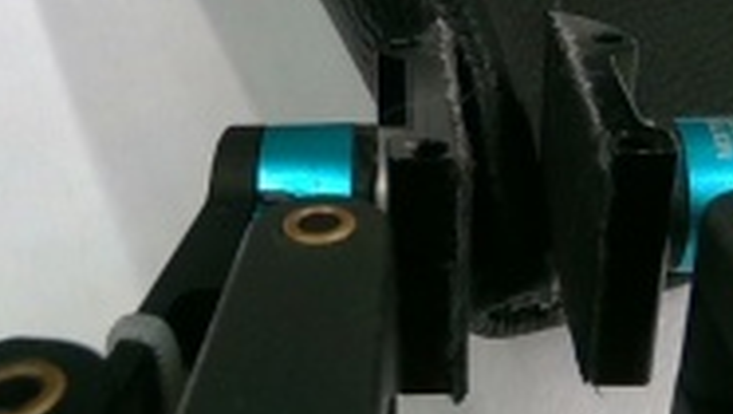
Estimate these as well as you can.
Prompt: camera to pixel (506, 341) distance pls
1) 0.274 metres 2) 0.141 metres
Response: 2)

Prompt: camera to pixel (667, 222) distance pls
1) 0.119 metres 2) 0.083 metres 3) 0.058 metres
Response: 2)

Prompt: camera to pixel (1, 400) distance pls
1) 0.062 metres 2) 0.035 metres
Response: 1)

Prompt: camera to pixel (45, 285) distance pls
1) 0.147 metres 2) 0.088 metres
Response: 1)

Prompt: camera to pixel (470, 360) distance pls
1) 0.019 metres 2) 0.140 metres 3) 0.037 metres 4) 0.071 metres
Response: 2)

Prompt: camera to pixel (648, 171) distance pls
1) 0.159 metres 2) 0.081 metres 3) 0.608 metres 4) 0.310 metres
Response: 2)

